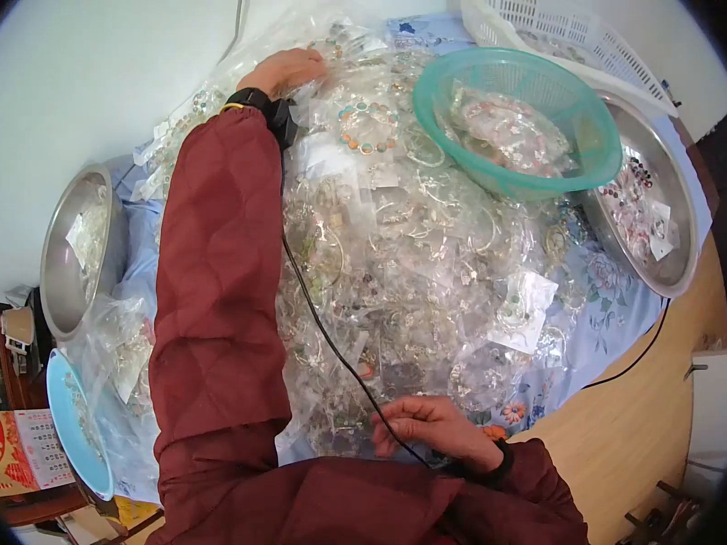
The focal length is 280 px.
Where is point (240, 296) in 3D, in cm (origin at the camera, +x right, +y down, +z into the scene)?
(-8.0, 1.6, 16.9)

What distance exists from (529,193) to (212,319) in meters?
0.29

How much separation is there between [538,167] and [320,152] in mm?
235

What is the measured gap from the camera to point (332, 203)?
253 mm

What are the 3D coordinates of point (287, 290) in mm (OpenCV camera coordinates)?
(-79, 18, 281)

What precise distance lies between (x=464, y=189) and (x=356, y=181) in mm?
113

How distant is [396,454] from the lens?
27.9 cm

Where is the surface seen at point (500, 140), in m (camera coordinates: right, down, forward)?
(0.150, -0.142, 0.253)

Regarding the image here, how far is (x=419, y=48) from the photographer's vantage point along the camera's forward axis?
395mm

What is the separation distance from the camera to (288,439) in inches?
12.61

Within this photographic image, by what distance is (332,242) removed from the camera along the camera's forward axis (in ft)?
0.81

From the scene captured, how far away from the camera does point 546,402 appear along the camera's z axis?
29.4 cm

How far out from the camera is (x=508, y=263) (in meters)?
0.28

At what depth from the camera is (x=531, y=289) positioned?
293 millimetres

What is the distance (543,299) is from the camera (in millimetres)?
297

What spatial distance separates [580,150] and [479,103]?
0.15 meters
